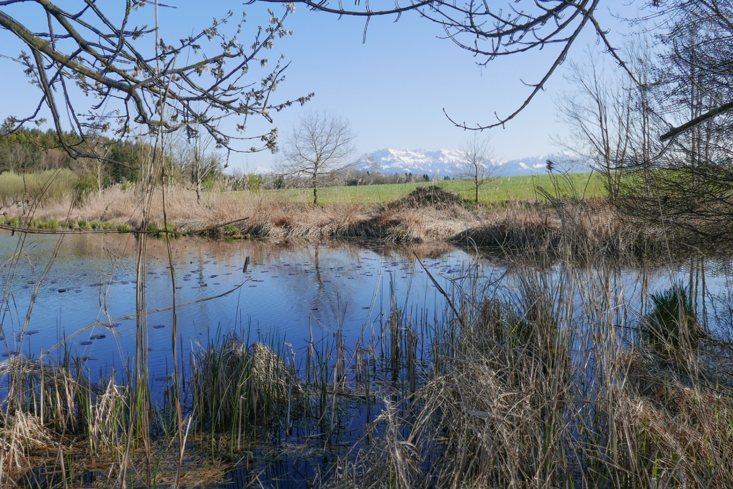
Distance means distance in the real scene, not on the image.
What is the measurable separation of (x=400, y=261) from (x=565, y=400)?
7.69 m

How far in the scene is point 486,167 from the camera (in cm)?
2062

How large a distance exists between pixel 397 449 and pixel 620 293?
145cm

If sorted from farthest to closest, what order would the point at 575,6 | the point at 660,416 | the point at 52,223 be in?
the point at 52,223 → the point at 660,416 → the point at 575,6

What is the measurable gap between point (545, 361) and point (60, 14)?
3209 millimetres

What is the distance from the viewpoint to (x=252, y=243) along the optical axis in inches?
535

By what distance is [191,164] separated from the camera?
2264 cm

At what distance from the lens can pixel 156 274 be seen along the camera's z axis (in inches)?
346

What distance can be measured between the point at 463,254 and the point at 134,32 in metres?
9.03

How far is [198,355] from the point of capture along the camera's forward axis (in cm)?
389

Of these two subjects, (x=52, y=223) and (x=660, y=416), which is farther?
(x=52, y=223)

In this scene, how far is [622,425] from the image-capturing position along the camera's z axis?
7.28 feet

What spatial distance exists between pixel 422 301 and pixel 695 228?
2897 millimetres

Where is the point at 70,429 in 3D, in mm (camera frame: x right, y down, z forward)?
(-1836, 1145, 3133)

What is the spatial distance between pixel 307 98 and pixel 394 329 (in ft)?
6.63

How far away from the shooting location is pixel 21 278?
7.83 metres

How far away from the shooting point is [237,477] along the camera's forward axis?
2.72 metres

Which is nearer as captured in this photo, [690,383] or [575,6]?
[575,6]

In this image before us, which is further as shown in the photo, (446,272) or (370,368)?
(446,272)

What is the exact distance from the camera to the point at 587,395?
2.51 metres

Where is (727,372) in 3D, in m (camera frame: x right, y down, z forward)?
(2.44, 0.86, 3.42)

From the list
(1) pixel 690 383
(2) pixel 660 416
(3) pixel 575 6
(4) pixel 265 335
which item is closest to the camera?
(3) pixel 575 6

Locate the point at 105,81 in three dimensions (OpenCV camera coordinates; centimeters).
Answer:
(-140, -87, 272)
